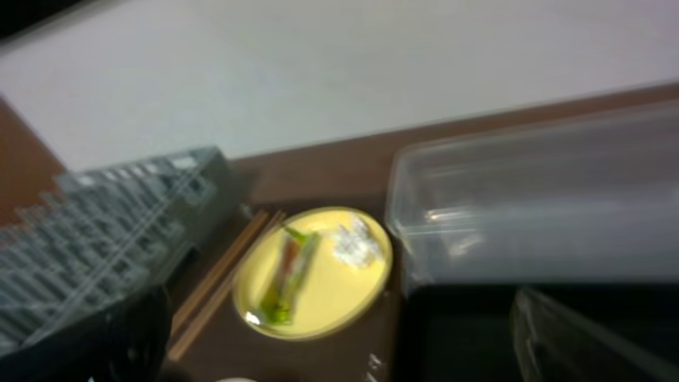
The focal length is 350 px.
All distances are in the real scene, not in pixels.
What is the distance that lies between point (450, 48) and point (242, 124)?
1.386 ft

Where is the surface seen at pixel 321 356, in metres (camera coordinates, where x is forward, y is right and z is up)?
(0.320, -0.013, -0.155)

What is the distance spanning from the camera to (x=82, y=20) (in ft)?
2.186

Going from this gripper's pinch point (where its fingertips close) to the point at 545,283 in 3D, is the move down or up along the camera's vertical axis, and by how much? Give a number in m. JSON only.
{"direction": "down", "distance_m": 0.040}

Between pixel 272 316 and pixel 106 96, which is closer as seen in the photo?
pixel 272 316

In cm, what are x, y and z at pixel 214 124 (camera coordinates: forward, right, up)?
(73.1, -25.9, 13.8)

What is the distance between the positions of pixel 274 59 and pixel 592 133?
49.3 cm

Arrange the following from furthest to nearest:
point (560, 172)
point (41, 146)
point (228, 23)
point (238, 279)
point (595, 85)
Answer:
point (41, 146)
point (228, 23)
point (595, 85)
point (238, 279)
point (560, 172)

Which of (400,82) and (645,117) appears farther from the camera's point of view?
(400,82)

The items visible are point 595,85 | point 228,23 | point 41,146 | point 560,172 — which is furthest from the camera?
point 41,146

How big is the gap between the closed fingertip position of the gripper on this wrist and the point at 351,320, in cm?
26.2

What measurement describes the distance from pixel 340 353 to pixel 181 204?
1.034 ft

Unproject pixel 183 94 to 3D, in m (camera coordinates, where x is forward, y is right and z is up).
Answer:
(0.707, -0.317, 0.195)

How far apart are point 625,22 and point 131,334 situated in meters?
0.637

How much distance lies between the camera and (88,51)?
70.4 cm

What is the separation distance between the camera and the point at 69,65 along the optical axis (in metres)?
0.738

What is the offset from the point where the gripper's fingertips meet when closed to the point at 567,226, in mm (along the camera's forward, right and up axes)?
(148, 165, 8)

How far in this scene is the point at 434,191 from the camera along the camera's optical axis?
0.379m

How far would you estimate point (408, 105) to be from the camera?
0.602m

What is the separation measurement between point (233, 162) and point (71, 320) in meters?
0.452

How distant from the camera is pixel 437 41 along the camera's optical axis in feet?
1.744

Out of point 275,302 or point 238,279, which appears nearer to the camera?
point 275,302

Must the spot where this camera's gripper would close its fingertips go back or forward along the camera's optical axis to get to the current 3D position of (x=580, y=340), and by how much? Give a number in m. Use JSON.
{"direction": "back", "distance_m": 0.026}

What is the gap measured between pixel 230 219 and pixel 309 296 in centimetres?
23.8

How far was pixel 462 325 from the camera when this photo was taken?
0.302 metres

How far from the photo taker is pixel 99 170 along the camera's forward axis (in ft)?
2.296

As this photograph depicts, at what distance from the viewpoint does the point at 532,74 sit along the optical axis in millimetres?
526
